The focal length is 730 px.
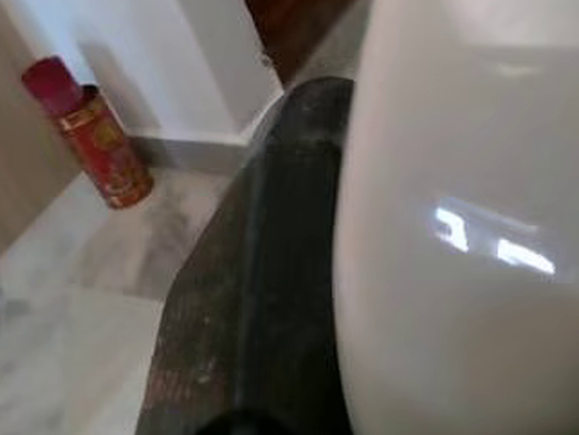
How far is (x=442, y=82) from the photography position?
2.72 inches

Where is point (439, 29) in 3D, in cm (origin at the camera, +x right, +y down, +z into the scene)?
(1.4, -1.8, 6.8)

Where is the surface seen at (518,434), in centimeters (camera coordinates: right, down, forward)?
(2.5, 2.3, 8.0)

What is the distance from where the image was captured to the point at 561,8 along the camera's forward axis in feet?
0.199

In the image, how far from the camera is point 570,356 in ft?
0.240

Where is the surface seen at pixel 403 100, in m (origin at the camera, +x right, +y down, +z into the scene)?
(0.012, -0.012, 0.073)

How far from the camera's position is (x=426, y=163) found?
73 mm

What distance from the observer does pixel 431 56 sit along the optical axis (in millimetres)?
69

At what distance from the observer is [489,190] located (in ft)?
0.229

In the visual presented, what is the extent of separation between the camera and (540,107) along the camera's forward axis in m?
0.064

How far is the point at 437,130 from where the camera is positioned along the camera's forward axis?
7.1cm

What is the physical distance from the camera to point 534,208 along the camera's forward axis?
0.068 metres
